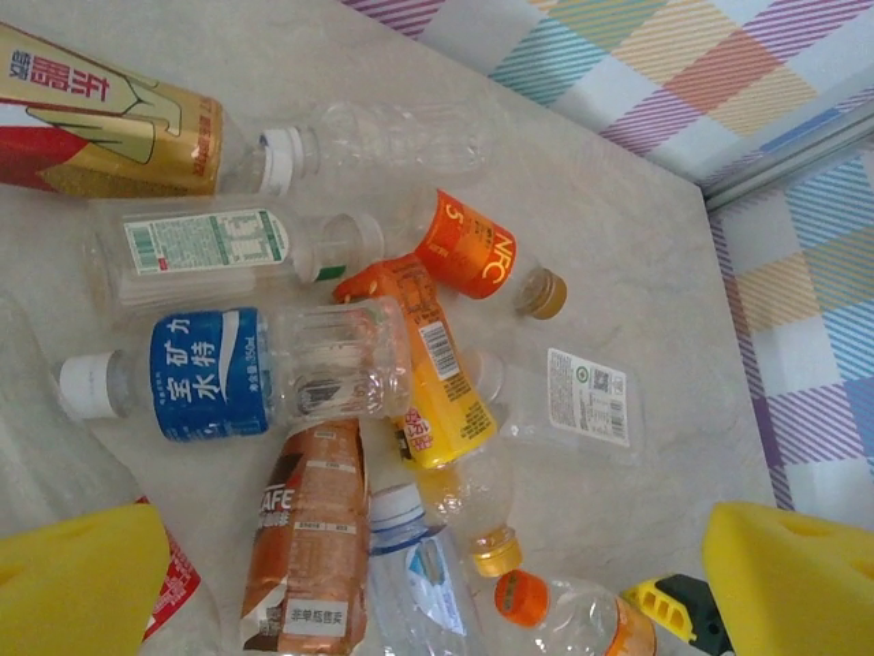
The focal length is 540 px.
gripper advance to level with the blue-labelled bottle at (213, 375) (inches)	5.4
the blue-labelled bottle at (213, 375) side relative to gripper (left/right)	left
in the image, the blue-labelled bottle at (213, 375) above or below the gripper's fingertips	above
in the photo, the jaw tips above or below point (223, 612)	above
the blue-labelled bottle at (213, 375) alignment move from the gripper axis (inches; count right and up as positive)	-3.8, -2.0
